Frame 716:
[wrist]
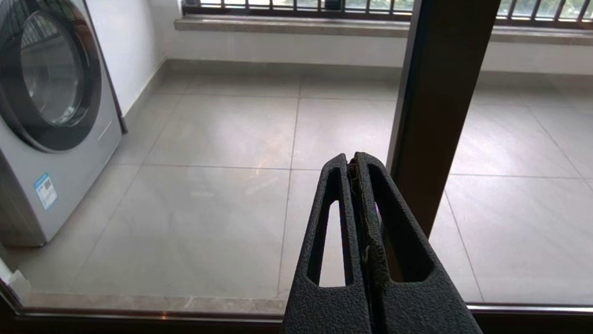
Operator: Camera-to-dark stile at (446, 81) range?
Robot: around 54 cm
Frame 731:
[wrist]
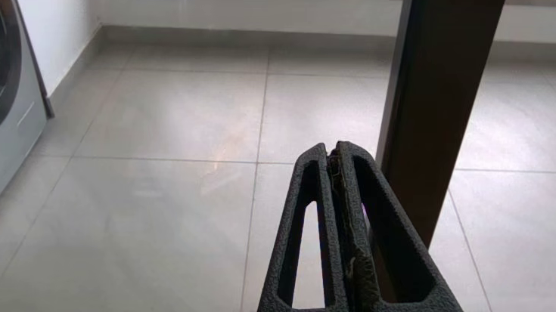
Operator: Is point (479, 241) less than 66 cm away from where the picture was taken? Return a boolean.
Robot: false
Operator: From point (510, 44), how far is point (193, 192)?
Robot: around 157 cm
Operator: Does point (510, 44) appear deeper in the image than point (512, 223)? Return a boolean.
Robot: true
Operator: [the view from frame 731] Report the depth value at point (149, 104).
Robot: around 183 cm
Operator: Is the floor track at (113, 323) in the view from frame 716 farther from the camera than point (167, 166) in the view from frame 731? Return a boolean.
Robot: false
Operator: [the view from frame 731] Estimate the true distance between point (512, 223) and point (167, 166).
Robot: around 106 cm
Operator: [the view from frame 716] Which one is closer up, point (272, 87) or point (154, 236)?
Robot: point (154, 236)
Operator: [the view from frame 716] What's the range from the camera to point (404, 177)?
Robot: around 66 cm
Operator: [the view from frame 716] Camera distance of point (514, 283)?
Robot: around 118 cm
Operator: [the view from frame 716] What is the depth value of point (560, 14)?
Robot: around 206 cm
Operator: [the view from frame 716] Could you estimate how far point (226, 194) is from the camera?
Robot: around 149 cm
